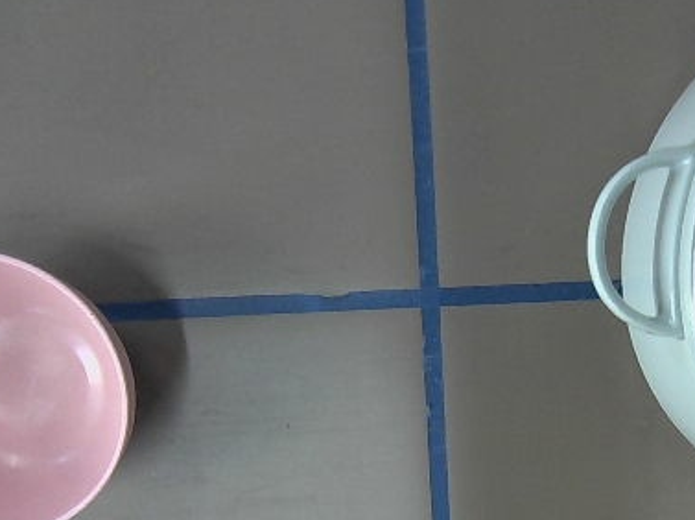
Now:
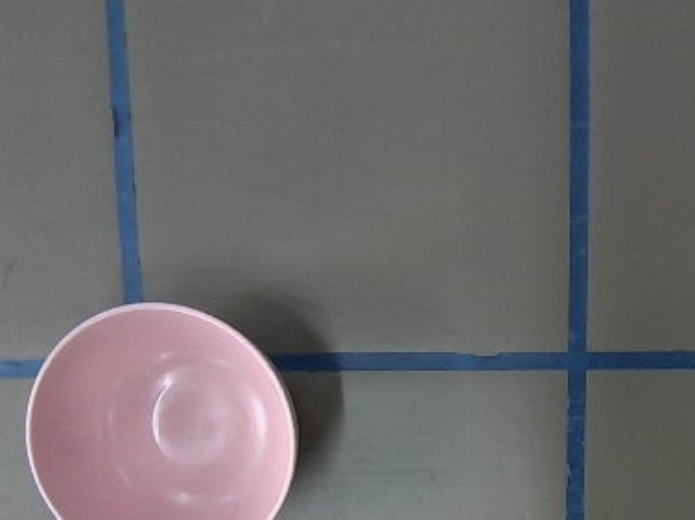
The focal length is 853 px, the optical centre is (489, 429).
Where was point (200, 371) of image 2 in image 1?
[23, 323]
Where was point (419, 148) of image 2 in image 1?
[248, 76]
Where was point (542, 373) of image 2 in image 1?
[395, 312]
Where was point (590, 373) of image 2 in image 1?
[444, 309]
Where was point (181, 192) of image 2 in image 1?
out of view
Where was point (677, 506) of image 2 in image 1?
[539, 441]
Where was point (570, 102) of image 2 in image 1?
[405, 24]
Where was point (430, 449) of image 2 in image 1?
[283, 395]
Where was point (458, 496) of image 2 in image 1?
[315, 444]
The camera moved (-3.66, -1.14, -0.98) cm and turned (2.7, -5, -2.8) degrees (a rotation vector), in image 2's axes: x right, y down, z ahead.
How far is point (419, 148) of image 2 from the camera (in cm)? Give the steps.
Same point in image 1: (248, 76)
Lens distortion: small
Without the rotation = (248, 76) rotated by (-2.7, 5, 2.8) degrees = (346, 119)
Parallax in x = 346 - 419 = -73 px
Pixels from centre = 346 - 489 = -143 px
Depth = (focal length × move right - pixels from centre × move ahead) / parallax = (853 × (-3.66) - (-143) × (-0.98)) / (-73) = (-3121.98 - 140.14) / (-73) = -3262.12 / (-73) = 44.7 cm
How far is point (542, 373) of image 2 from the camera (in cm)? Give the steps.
Same point in image 1: (395, 312)
Lens distortion: small
Without the rotation = (395, 312) rotated by (-2.7, 5, 2.8) degrees = (475, 351)
Parallax in x = 475 - 542 = -67 px
Pixels from centre = 475 - 489 = -14 px
Depth = (focal length × move right - pixels from centre × move ahead) / parallax = (853 × (-3.66) - (-14) × (-0.98)) / (-67) = (-3121.98 - 13.72) / (-67) = -3135.7 / (-67) = 46.8 cm
